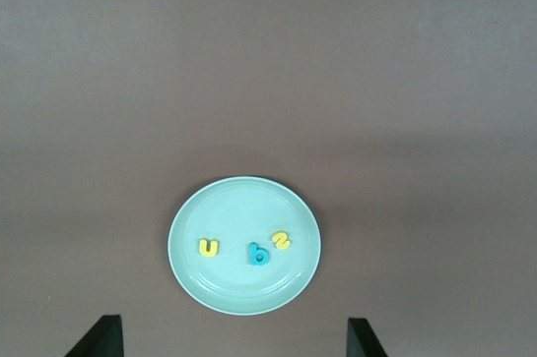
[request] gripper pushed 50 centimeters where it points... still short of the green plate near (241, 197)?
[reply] No
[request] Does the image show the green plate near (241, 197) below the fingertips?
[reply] No
